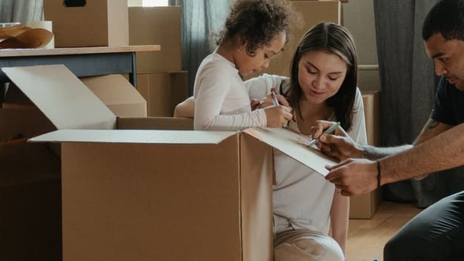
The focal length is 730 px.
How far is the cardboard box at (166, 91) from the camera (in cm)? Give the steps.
Opposite edges: (137, 90), (189, 90)
True size ~ 24.0 cm
Size in pixels = 189 - 137 = 52 px
Depth = focal length * true size / size in pixels = 730 * 24.0 / 52 = 336.9 cm
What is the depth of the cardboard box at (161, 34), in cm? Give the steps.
Opposite edges: (154, 7), (154, 73)
True size ~ 30.5 cm
Size in pixels = 73 - 7 = 66 px
Depth = focal length * true size / size in pixels = 730 * 30.5 / 66 = 337.3 cm
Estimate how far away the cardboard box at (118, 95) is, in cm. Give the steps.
Opposite edges: (81, 79), (147, 116)
True size ~ 23.6 cm
Size in pixels = sqrt((147 - 81)**2 + (116 - 79)**2) = 76 px
Depth = focal length * true size / size in pixels = 730 * 23.6 / 76 = 226.7 cm
